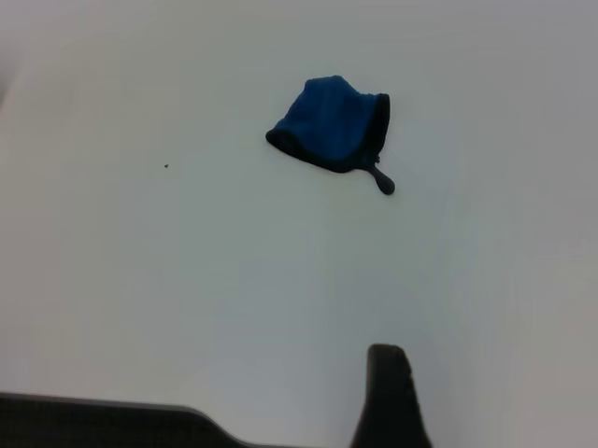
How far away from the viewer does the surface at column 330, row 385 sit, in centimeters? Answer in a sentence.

From where the picture was taken, the surface at column 330, row 385 is about 47.2 centimeters away.

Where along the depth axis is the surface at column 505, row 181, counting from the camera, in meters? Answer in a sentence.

The surface at column 505, row 181 has a depth from the camera of 0.576 meters.

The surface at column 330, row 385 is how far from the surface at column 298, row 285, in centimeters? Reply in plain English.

Straight-line distance, the surface at column 298, row 285 to the surface at column 330, row 385: 9.6 centimeters.

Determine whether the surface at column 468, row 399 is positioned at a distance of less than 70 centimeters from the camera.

Yes.

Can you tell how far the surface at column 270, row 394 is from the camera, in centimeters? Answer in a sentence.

The surface at column 270, row 394 has a depth from the camera of 47.0 centimeters.

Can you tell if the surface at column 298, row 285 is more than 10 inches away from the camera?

Yes.

